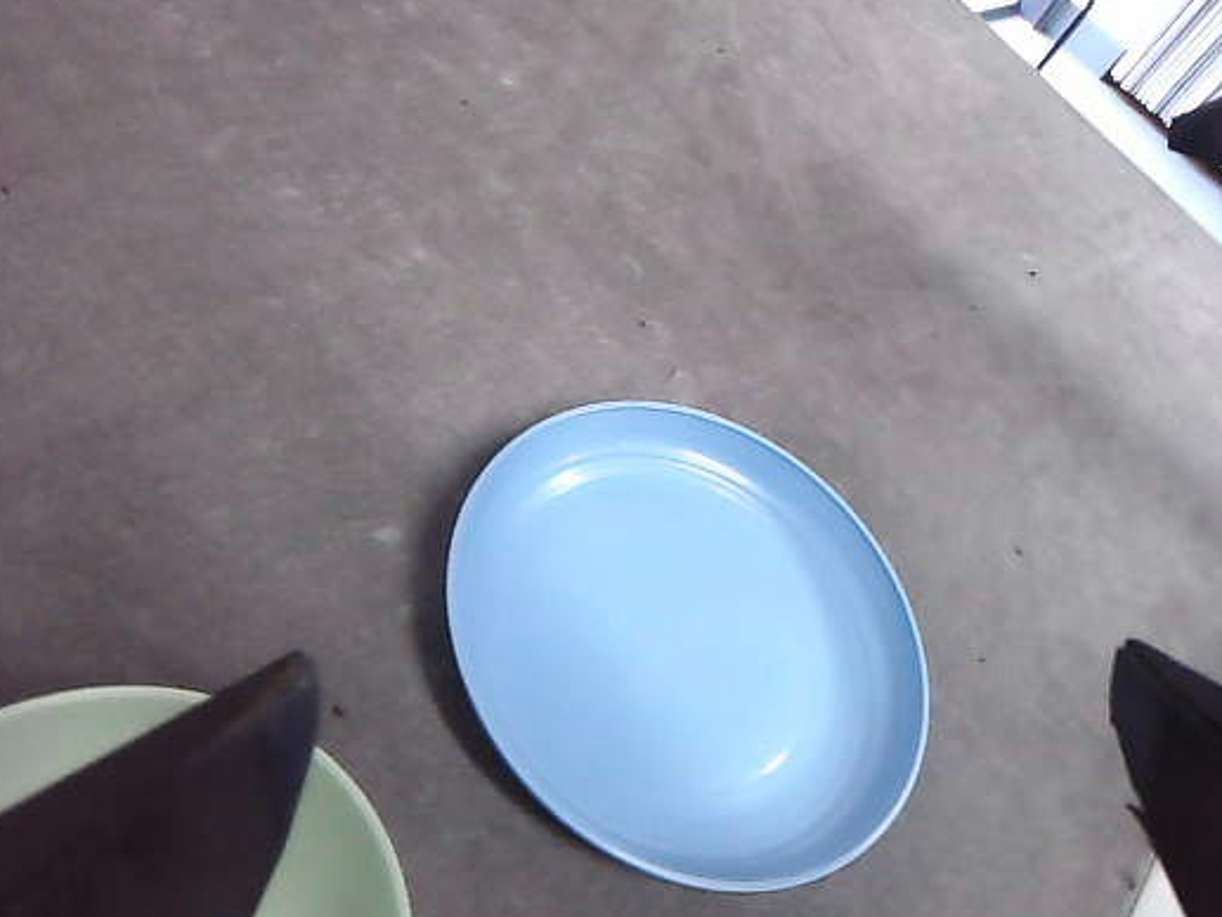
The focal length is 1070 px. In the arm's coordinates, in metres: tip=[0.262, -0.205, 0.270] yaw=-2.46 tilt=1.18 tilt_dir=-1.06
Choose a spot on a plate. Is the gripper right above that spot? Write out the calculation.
Plate: pixel (684, 644)
Spot straight below the gripper: below the picture
Offset right in the picture ≈ 0.085 m
Offset up in the picture ≈ 0.171 m
Picture right, in the arm's axes = (cos(yaw), sin(yaw)) = (cos(-2.46), sin(-2.46)) = (-0.777, -0.630)
Picture up, in the arm's axes = (-sin(yaw), cos(yaw)) = (0.630, -0.777)
Move = offset right * picture right + offset up * picture up = 0.085 * (-0.777, -0.630) + 0.171 * (0.630, -0.777) = (0.042, -0.186) m
Target = tip + move = (0.262, -0.205) + (0.042, -0.186) = (0.304, -0.391) m
Distance to move = sqrt(0.042^2 + (-0.186)^2) = 0.191 m
Lined up (within 0.02 m)? 0.191 >= 0.02, so no
